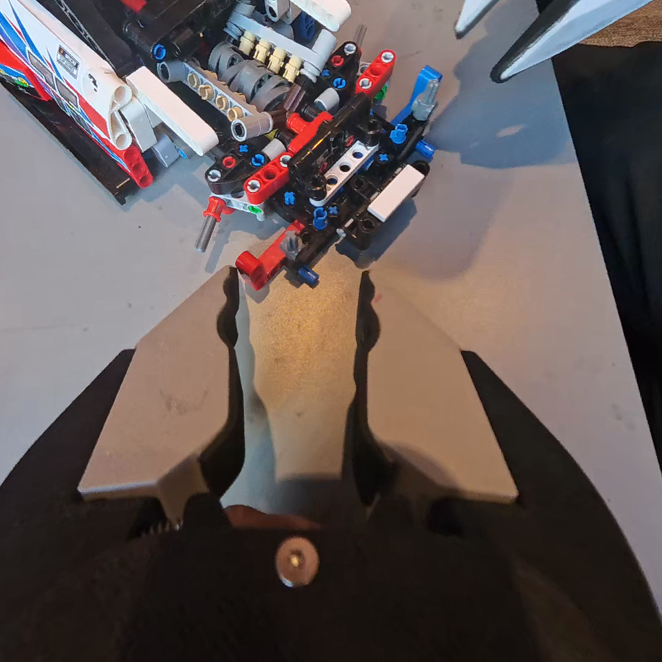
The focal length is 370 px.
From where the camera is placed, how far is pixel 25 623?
0.044m

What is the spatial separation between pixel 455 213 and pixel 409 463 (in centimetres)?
13.0

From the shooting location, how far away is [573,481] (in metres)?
0.070

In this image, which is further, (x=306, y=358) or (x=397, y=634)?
(x=306, y=358)

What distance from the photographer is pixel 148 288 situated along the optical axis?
0.498 feet

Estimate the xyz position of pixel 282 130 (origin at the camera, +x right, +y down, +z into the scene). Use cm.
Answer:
(-2.0, -8.1, 14.1)

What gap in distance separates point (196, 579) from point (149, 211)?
0.508 feet

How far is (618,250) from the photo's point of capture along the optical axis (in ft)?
1.019

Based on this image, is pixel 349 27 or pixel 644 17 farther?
pixel 644 17

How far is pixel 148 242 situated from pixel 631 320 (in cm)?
37.1

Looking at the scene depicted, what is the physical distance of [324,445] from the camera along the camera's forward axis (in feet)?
0.474

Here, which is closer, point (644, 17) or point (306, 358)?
point (306, 358)

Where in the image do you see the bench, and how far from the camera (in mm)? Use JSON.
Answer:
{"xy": [6, 295], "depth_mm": 147}

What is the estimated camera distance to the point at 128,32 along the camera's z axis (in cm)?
11.7

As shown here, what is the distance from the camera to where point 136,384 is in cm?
8.0

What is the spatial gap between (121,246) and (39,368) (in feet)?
0.200

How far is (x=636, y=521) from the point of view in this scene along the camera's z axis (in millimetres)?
146

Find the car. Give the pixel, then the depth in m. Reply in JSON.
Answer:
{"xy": [129, 26], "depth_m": 0.116}

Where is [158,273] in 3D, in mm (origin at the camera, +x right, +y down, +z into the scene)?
(-76, -26, 153)
